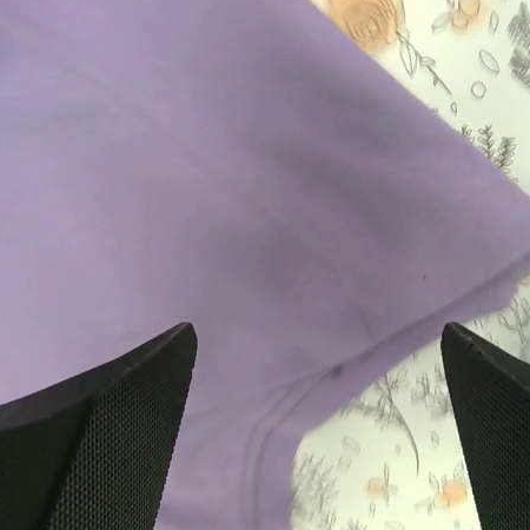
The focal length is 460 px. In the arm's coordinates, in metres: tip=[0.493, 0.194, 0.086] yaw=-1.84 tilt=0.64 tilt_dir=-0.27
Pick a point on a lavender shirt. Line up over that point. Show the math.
Lavender shirt: pixel (171, 156)
Where the gripper would land: (319, 281)
Gap right in the picture ≈ -0.063 m
Gap up in the picture ≈ 0.056 m
Picture right, in the arm's axes = (cos(yaw), sin(yaw)) = (cos(-1.84), sin(-1.84)) = (-0.266, -0.964)
Picture up, in the arm's axes = (-sin(yaw), cos(yaw)) = (0.964, -0.266)
Move = gap right · picture right + gap up · picture up = -0.063 · (-0.266, -0.964) + 0.056 · (0.964, -0.266) = (0.071, 0.046) m
New position = tip + move = (0.493, 0.194) + (0.071, 0.046) = (0.564, 0.240) m
Distance to move = √(0.071² + 0.046²) = 0.085 m
Lined up before the move (within 0.02 m)? 0.085 ≥ 0.02, so no
